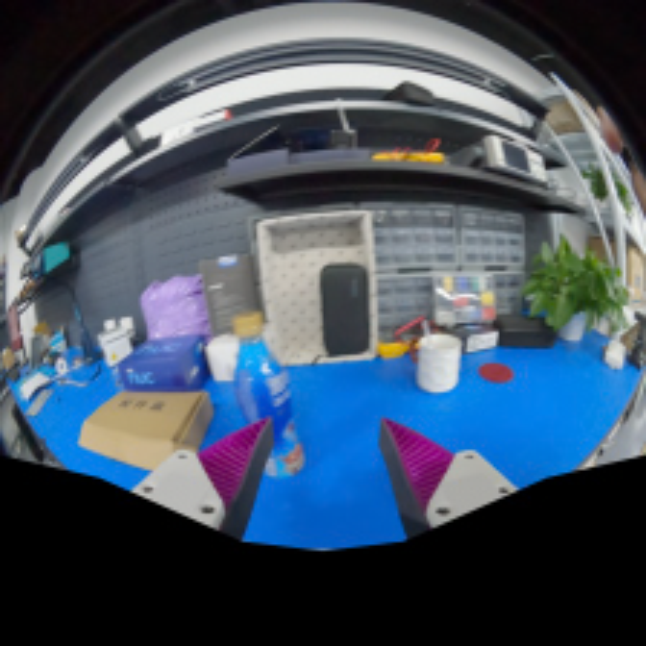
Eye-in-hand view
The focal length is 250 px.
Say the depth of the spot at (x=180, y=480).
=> 6.8 cm
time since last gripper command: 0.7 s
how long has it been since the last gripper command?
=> 0.7 s
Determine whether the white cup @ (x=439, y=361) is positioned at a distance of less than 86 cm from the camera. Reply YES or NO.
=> YES
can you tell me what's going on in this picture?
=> a gripper with two purple ridged fingers is held over a cluttered blue workbench with boxes, a bottle, a white cup and a plant, with shelves and storage drawers behind.
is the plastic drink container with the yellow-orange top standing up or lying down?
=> it's standing upright.
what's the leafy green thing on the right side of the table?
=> a potted plant
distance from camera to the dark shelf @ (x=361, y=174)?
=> 49.2 cm
